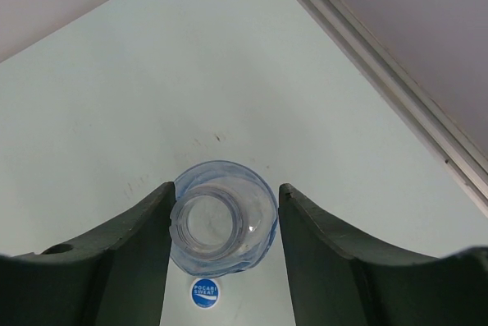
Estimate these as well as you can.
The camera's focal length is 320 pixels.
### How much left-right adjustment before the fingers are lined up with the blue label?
left: 0.8 in

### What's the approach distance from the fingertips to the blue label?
0.2 in

